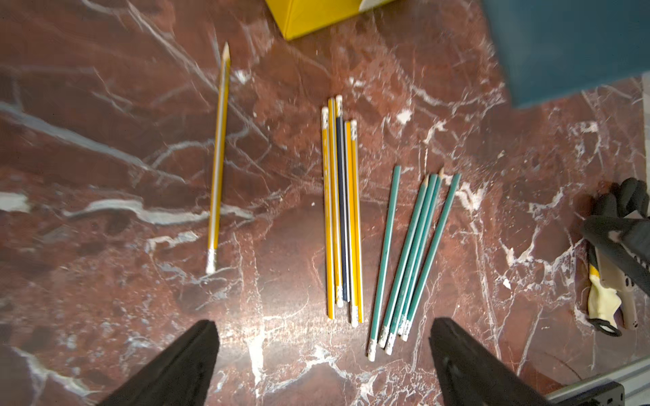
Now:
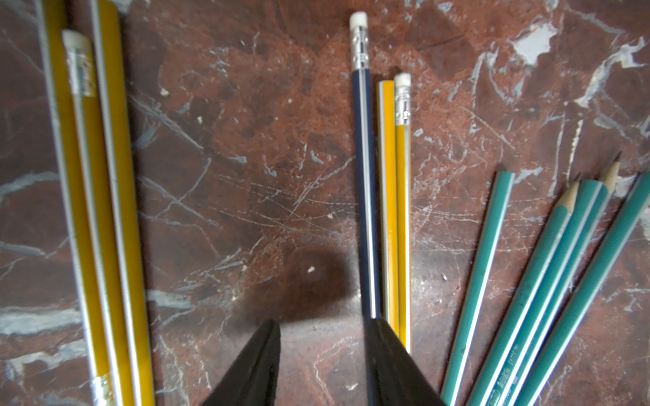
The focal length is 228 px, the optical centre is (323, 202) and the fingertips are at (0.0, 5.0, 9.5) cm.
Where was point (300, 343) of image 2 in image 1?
[305, 245]
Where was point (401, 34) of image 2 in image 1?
[352, 106]
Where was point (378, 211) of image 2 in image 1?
[344, 178]
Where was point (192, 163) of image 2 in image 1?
[263, 146]
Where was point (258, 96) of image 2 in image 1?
[294, 121]
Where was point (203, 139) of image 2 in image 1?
[269, 136]
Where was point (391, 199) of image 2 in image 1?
[350, 173]
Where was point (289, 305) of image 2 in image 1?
[301, 222]
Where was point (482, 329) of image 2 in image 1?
[395, 246]
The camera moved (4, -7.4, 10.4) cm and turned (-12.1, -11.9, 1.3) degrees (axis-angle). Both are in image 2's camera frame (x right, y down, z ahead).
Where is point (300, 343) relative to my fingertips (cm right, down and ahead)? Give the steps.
Same point in image 1: (305, 245)
Lens distortion: small
Without the rotation = (305, 245) rotated by (12.1, 11.9, -1.3) degrees = (353, 196)
Disparity in y = 196 − 343 = -147 px
Pixels from centre = 196 − 202 = -6 px
Depth = (focal length × move down − pixels from centre × move ahead) / disparity = (228 × (-7.4) − (-6) × 10.4) / (-147) = (-1687.2 − (-62.4)) / (-147) = -1624.8 / (-147) = 11.1 cm
Right of the camera ≈ -1.1 cm
Down from the camera ≈ 6.5 cm
Offset = (right, down, depth) − fingertips = (-1.1, 6.5, 11.1) − (0.0, 5.0, 9.5) = (-1.1, 1.5, 1.6) cm
Would the fingertips close on that exact spot? no
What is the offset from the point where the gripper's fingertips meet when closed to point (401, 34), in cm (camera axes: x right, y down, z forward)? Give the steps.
Same point in image 1: (352, 106)
Lens distortion: small
Without the rotation = (352, 106) rotated by (12.1, 11.9, -1.3) degrees = (406, 34)
Disparity in x = 406 − 401 = 5 px, too small to triangulate
Estimated depth ≈ 9.6 cm
Right of the camera ≈ 3.3 cm
Down from the camera ≈ -6.6 cm
Offset = (right, down, depth) − fingertips = (3.3, -6.6, 9.6) − (0.0, 5.0, 9.5) = (3.3, -11.6, 0.1) cm
Would the fingertips close on that exact spot? no
